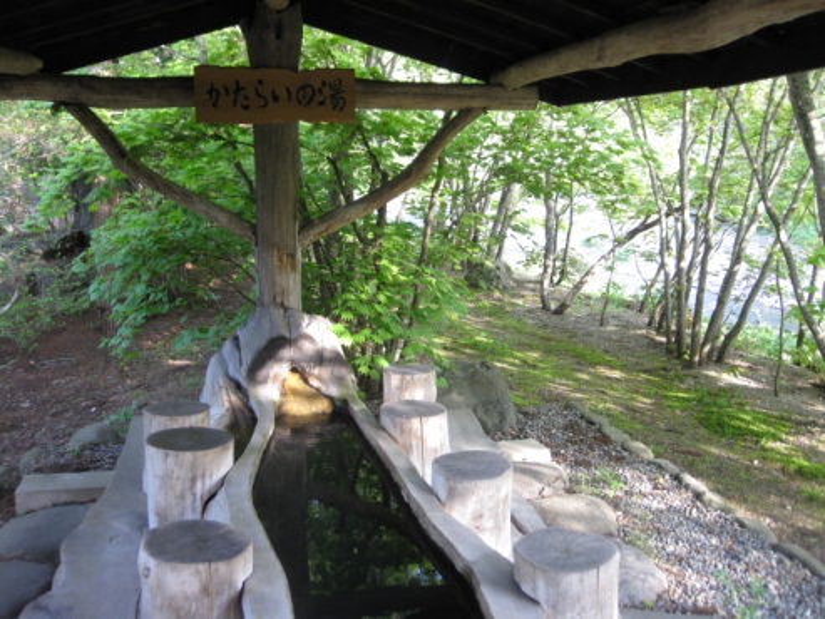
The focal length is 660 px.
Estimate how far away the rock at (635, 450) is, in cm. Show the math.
Opposite edges: (623, 442), (654, 456)
Real size ≈ 28.4 cm
Size in pixels = √((654 - 623)² + (456 - 442)²) = 34 px
Distance = focal length × real size / size in pixels = 660 × 28.4 / 34 = 551.3 cm
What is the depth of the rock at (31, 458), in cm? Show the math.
Opposite edges: (18, 469), (45, 449)
Real size ≈ 27.5 cm
Size in pixels = √((45 - 18)² + (469 - 449)²) = 34 px
Distance = focal length × real size / size in pixels = 660 × 27.5 / 34 = 533.8 cm
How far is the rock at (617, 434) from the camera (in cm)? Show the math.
Opposite edges: (600, 425), (629, 441)
Real size ≈ 28.7 cm
Size in pixels = √((629 - 600)² + (441 - 425)²) = 33 px
Distance = focal length × real size / size in pixels = 660 × 28.7 / 33 = 574.0 cm
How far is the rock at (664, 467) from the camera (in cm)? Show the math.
Opposite edges: (653, 458), (678, 474)
Real size ≈ 22.4 cm
Size in pixels = √((678 - 653)² + (474 - 458)²) = 30 px
Distance = focal length × real size / size in pixels = 660 × 22.4 / 30 = 492.8 cm
